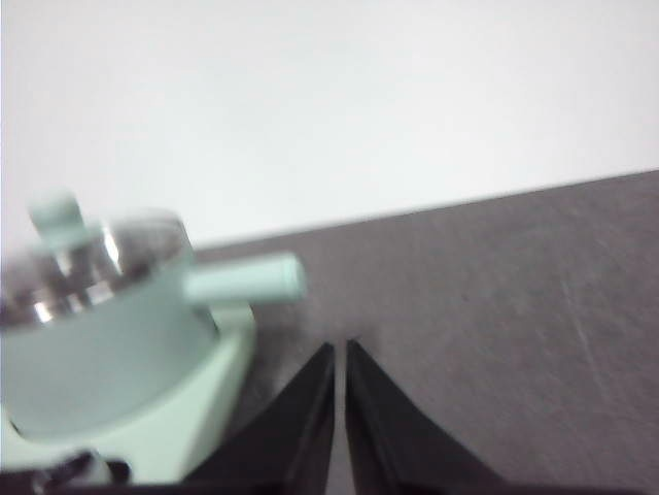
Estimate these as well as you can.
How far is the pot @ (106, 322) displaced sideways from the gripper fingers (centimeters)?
left 14.2
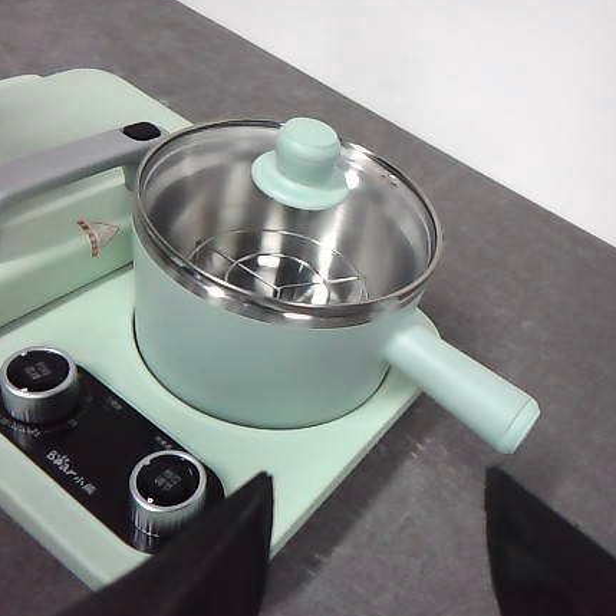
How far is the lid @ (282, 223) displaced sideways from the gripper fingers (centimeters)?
left 5.7
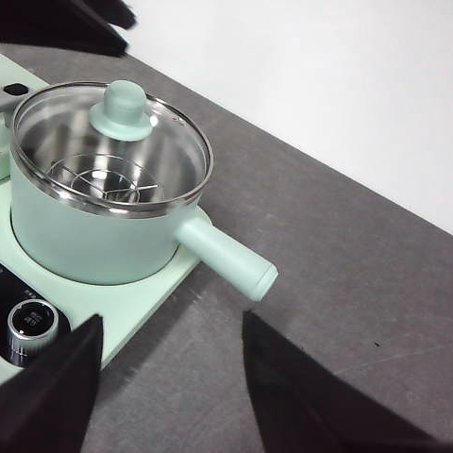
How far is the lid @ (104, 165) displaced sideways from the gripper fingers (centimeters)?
left 6.2
